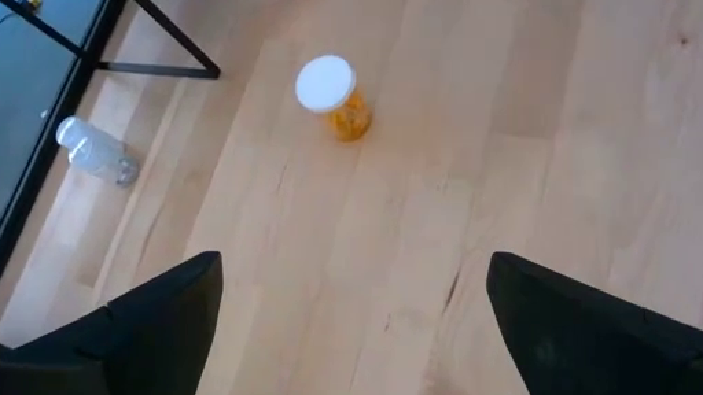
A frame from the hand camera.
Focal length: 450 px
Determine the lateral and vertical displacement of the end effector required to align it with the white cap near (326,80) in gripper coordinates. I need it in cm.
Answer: left: 0.1, up: 2.8
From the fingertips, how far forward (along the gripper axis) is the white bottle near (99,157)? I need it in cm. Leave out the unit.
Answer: 33.1
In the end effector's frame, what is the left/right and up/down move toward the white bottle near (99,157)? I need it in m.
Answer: left: 0.223, down: 0.052
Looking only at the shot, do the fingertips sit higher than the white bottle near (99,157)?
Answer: no
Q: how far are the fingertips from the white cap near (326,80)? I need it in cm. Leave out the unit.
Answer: 24.8
